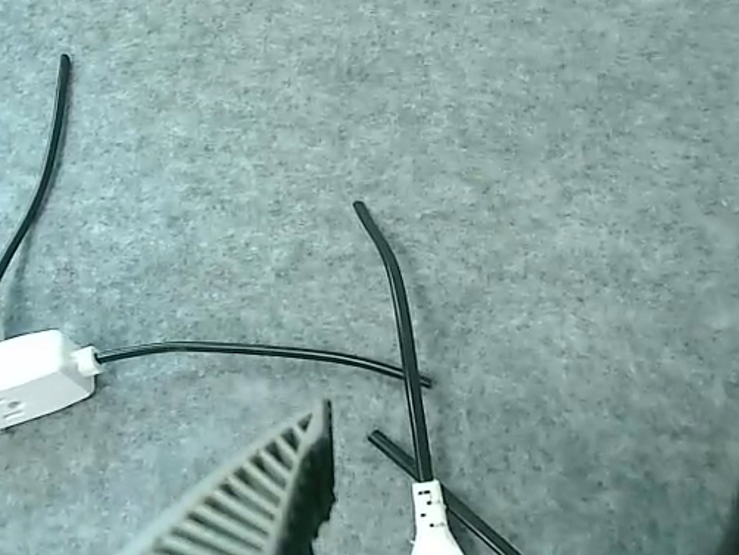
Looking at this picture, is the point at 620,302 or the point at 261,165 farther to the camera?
the point at 261,165

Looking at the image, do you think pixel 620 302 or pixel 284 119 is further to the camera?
pixel 284 119

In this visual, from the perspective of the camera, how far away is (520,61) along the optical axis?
307 millimetres

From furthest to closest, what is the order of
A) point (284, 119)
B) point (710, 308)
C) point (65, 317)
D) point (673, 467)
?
point (284, 119), point (65, 317), point (710, 308), point (673, 467)

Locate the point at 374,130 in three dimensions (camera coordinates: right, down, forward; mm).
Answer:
(2, -66, 299)

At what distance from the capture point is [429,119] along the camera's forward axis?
0.299m

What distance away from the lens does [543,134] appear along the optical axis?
0.950 feet

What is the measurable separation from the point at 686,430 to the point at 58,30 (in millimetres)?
340

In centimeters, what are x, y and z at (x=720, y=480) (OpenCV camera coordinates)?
(12.1, 7.0, 22.3)

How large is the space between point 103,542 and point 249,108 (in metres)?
0.191

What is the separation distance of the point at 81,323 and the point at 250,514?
0.683 feet

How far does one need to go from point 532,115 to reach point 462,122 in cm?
3.1

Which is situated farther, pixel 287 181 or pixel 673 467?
pixel 287 181

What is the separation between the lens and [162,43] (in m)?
0.333

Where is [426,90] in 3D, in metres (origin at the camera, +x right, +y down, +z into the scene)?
(0.026, -0.085, 0.306)

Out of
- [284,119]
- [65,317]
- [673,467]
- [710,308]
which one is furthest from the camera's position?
[284,119]

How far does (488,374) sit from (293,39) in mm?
188

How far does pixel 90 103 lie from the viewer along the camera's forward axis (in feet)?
1.058

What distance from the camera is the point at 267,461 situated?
0.338 feet

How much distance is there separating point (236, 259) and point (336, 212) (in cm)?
4.6

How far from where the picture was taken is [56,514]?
244mm

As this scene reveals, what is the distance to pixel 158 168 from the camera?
0.303m

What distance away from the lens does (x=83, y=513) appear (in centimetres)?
24.3
